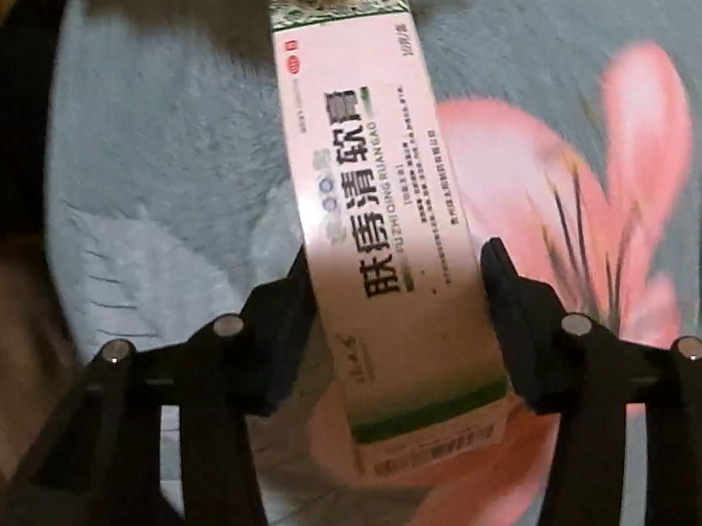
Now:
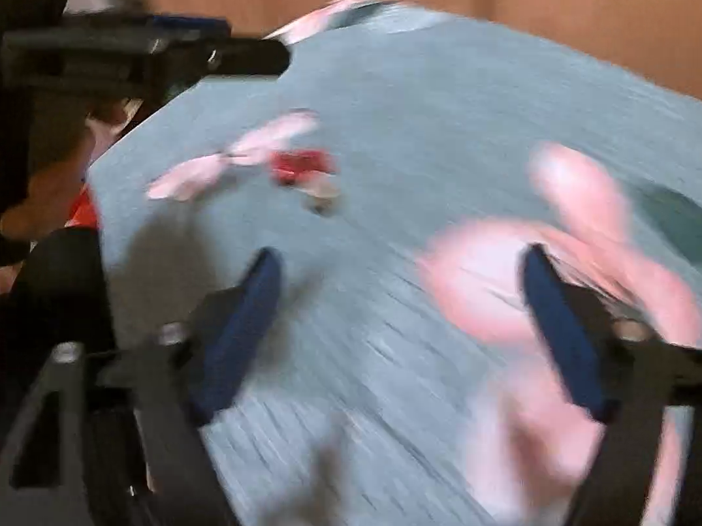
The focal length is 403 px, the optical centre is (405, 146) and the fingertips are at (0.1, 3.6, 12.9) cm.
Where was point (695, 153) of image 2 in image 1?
out of view
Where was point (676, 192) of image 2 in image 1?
out of view
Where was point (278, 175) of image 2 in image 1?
out of view
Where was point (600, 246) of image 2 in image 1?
[623, 215]
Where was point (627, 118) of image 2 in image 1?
out of view
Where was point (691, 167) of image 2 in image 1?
out of view
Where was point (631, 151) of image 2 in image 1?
out of view
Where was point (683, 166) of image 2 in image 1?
out of view
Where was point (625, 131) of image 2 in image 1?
out of view
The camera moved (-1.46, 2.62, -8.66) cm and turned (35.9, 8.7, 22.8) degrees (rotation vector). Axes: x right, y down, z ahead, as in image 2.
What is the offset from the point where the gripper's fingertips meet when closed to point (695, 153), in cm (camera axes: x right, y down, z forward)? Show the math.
Match in image 1: out of view, so can't triangulate
Depth by eye ≈ 24.9 cm
Right of the camera ≈ 22.1 cm
Down from the camera ≈ 0.5 cm
From the fingertips = (right, down, depth) - fingertips = (22.1, 0.5, 24.9) - (0.1, 3.6, 12.9) = (22.0, -3.1, 12.0) cm
Between the fingers? no
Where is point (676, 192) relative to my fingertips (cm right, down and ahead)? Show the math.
Match in image 1: out of view, so can't triangulate
Depth by eye ≈ 23.0 cm
Right of the camera ≈ 18.7 cm
Down from the camera ≈ 3.2 cm
From the fingertips = (right, down, depth) - fingertips = (18.7, 3.2, 23.0) - (0.1, 3.6, 12.9) = (18.6, -0.4, 10.1) cm
Between the fingers? no
